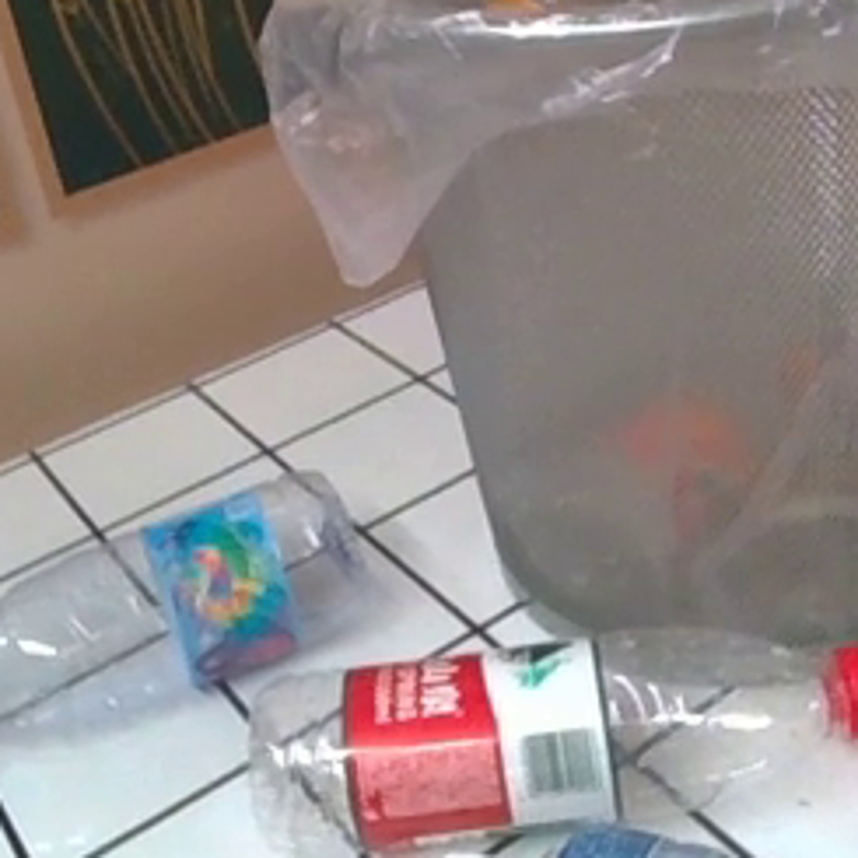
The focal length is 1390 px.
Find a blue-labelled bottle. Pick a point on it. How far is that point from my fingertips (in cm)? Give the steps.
Where the fingertips would meet: pixel (474, 767), depth ≈ 9.3 cm
Blue-labelled bottle: pixel (208, 593), depth ≈ 55.8 cm
Ahead = object depth − fingertip depth = 55.8 − 9.3 = 46.5 cm
Right of the fingertips ≈ -9.7 cm
Down from the fingertips ≈ 10.2 cm
Distance = √(ahead² + right² + down²) = √(46.5² + (-9.7)² + 10.2²) = 48.6 cm
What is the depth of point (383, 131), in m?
0.46
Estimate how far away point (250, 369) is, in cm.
84.2
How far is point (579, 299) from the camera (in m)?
0.48
